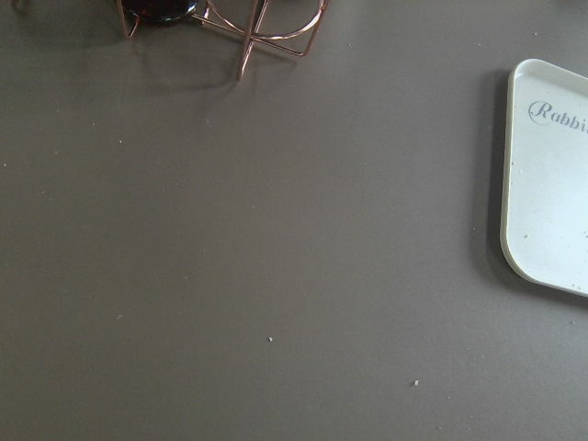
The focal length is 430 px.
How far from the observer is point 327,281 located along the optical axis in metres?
0.317

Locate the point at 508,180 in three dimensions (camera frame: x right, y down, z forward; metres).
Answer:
(0.186, -0.037, 0.372)

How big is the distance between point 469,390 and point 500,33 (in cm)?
34.2

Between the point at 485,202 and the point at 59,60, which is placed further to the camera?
the point at 485,202

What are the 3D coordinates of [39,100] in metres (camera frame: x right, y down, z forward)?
(-0.179, -0.086, 0.299)

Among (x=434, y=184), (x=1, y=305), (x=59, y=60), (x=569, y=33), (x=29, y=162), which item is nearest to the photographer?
(x=1, y=305)

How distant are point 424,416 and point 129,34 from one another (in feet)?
1.187

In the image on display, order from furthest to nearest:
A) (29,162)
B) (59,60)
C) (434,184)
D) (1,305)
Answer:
(434,184) → (59,60) → (29,162) → (1,305)

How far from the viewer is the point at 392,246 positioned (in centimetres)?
33.7

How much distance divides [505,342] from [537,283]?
58mm

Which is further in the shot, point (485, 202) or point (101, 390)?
point (485, 202)

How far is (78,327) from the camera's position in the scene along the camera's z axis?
269 mm

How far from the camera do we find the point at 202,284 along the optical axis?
0.294 m

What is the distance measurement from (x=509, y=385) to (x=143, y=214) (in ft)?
0.997

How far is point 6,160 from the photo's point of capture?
284 millimetres

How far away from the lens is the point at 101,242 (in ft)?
0.936

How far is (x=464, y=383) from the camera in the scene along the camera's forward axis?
1.057 feet

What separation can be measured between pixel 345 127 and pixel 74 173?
20.8 cm

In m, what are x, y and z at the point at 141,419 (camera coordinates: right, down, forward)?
(-0.094, 0.122, 0.264)

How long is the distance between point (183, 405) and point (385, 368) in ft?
0.467

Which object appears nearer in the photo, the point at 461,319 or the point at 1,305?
the point at 1,305

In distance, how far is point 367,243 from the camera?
1.093 feet

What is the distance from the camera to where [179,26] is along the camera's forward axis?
34.2cm
